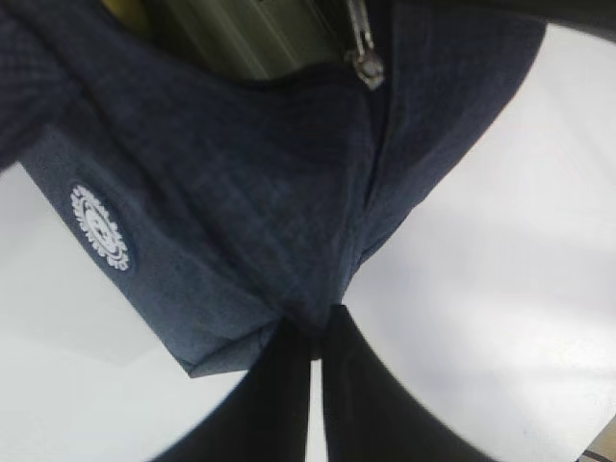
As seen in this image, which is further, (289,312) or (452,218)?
(452,218)

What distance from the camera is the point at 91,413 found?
22.7 centimetres

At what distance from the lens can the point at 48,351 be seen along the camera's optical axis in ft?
0.744

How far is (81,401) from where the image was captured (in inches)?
8.93

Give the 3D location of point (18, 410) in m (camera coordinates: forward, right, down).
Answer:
(0.219, -0.133, 0.090)

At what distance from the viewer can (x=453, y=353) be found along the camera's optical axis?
284mm

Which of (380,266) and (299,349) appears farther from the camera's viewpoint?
(380,266)

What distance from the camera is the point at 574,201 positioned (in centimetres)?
32.9

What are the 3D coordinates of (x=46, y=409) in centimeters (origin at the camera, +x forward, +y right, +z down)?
(22.2, -12.2, 9.0)

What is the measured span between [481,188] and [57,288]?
0.253 metres

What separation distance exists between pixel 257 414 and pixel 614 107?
384 mm

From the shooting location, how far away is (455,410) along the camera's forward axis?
0.913 ft

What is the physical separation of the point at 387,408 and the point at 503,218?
264 mm

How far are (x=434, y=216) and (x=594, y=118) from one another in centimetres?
15.5

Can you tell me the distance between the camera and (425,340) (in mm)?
280

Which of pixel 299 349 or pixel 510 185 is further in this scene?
pixel 510 185

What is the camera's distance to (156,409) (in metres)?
0.235
